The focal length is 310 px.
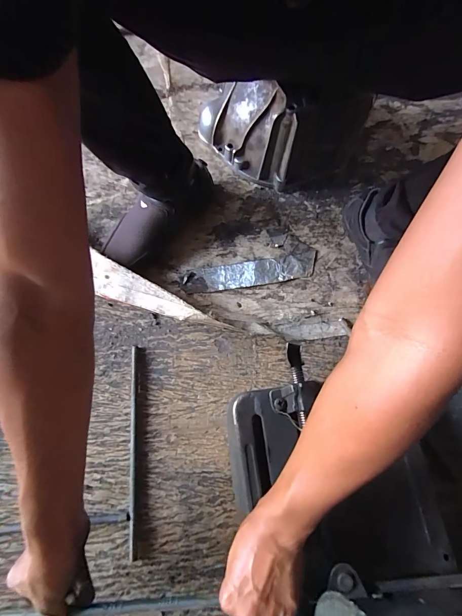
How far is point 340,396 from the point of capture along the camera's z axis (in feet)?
0.790

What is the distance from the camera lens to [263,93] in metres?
0.546

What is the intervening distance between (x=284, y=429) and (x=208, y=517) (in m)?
0.173

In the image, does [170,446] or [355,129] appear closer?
[170,446]

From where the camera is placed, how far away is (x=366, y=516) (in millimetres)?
403

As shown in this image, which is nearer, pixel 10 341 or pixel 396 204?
pixel 10 341

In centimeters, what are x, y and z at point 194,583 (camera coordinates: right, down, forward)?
(-4.9, 37.0, 41.6)

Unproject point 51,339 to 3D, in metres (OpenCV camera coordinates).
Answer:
(-0.150, 0.026, 0.260)

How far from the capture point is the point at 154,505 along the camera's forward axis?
444mm

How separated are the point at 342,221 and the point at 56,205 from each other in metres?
0.539

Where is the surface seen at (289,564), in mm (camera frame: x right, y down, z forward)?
(56, 249, 300)

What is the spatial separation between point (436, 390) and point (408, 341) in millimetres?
33

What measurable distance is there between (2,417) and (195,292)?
34.8cm

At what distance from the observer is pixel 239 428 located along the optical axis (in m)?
0.423

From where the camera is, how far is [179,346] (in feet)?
1.729

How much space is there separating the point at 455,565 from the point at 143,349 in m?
0.503

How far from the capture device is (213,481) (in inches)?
17.97

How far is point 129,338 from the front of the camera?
529 millimetres

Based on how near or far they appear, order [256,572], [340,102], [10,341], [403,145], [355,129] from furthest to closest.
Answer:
[403,145], [355,129], [340,102], [256,572], [10,341]

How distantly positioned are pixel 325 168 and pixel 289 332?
0.351 m

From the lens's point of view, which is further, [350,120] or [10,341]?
[350,120]

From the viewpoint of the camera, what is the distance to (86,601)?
35.2cm

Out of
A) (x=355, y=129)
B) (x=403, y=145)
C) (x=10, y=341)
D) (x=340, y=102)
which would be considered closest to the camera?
(x=10, y=341)
